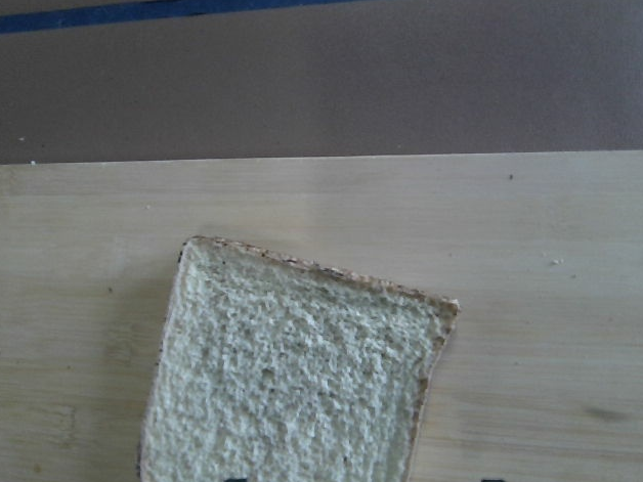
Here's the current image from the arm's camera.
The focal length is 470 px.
depth from camera for point (499, 205)
(a) 27mm
(b) 188mm
(c) 52mm
(d) 98mm
(b)

Could you estimate how far point (268, 366) is from the camera?
(a) 191mm
(b) 133mm
(a)

Between point (271, 158) and point (268, 366), what's the distance?
(a) 42mm
(b) 20mm
(c) 89mm
(d) 9mm
(c)

Estimate the distance from the camera to point (519, 206).
(a) 1733mm
(b) 392mm
(c) 186mm
(d) 824mm
(c)

What is the depth value of point (67, 115)?
(a) 441mm
(b) 820mm
(c) 238mm
(c)

What's the camera's distance to point (271, 158)?
(a) 303mm
(b) 207mm
(b)

